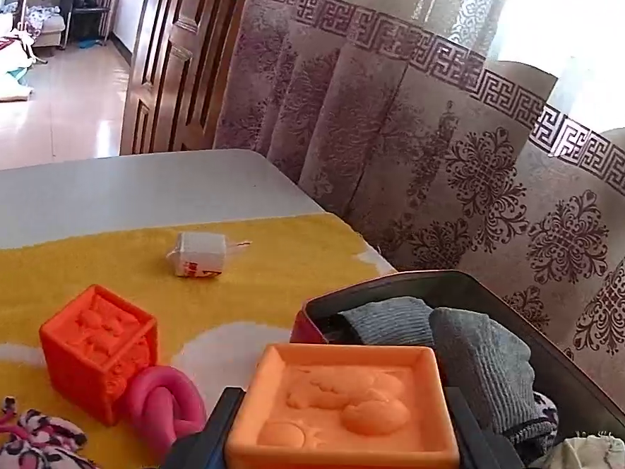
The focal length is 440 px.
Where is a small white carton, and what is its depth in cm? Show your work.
Pixel: (201, 255)
Endpoints: (200, 231), (200, 277)
Span in the image = 277 - 231 = 46 px
Physical span ≈ 3.8 cm
Depth = focal length · physical span / span in the image = 440 · 3.8 / 46 = 36.3 cm
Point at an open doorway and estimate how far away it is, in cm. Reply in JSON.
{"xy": [53, 34], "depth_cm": 282.5}
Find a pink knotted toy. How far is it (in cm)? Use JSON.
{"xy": [166, 409], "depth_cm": 22.2}
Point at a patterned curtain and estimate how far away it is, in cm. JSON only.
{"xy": [477, 155], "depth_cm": 61.5}
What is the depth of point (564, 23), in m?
0.427
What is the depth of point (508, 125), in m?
0.567
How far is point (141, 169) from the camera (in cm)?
48.6
